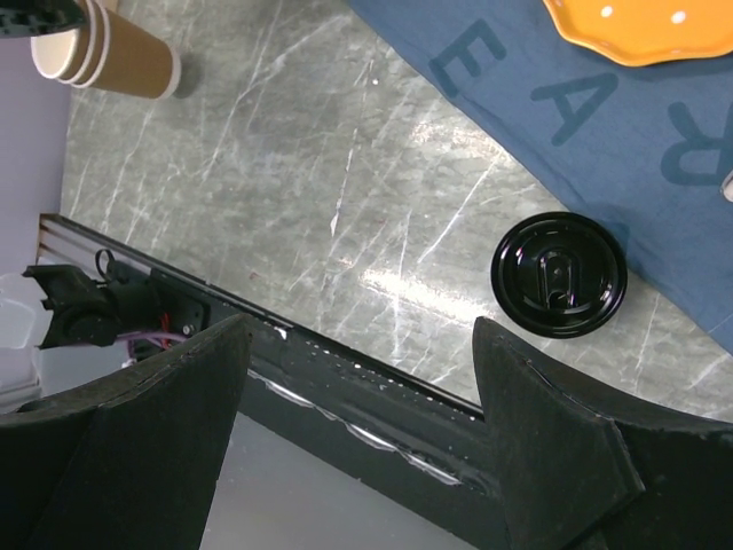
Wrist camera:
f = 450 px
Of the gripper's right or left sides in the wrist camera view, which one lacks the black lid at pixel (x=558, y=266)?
Left

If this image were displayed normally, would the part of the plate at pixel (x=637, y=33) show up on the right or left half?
Right

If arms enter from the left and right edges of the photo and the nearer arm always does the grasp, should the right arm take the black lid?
Yes

